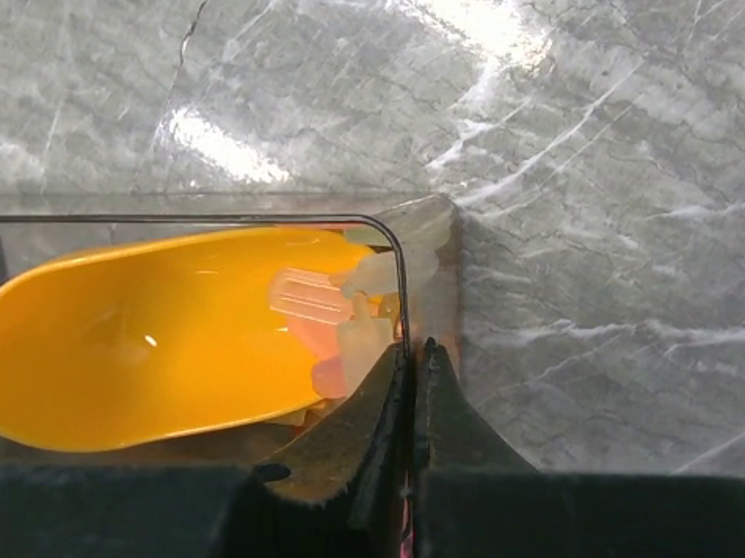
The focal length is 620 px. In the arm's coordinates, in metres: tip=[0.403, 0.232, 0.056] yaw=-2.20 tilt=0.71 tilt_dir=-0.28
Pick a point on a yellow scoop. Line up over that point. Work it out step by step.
Yellow scoop: at (116, 347)
Spot straight below the gripper: (454, 319)
Offset right in the picture ≈ -0.100 m
Offset up in the picture ≈ -0.010 m
Picture right, in the arm's axes = (cos(yaw), sin(yaw)) = (cos(-2.20), sin(-2.20)) = (-0.589, -0.808)
Picture up, in the arm's axes = (-sin(yaw), cos(yaw)) = (0.808, -0.589)
Move = offset right × picture right + offset up × picture up = -0.100 × (-0.589, -0.808) + (-0.010) × (0.808, -0.589) = (0.051, 0.087) m
New position = tip + move = (0.403, 0.232) + (0.051, 0.087) = (0.454, 0.319) m
Distance to move = √(0.051² + 0.087²) = 0.101 m
Lined up before moving (within 0.02 m)? 0.101 ≥ 0.02, so no
